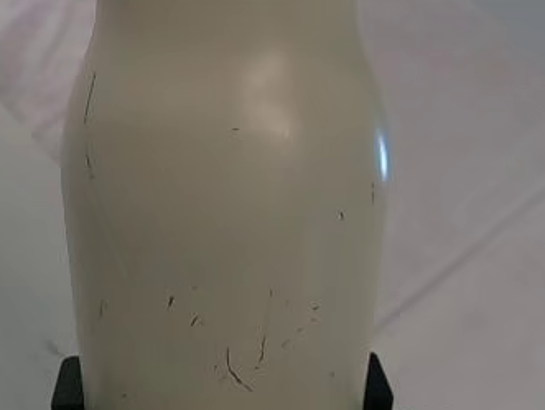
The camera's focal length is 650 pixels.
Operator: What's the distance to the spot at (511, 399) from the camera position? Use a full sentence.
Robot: The spot at (511, 399) has a depth from the camera of 48.9 cm.
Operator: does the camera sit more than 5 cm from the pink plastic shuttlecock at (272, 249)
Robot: I don't see a pink plastic shuttlecock.
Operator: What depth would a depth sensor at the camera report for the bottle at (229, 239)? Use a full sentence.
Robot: The camera is separated from the bottle at (229, 239) by 11.6 cm.
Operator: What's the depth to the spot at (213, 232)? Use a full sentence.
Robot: The spot at (213, 232) has a depth from the camera of 11.6 cm.
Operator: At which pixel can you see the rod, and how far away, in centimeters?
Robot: I don't see any rod in this image.
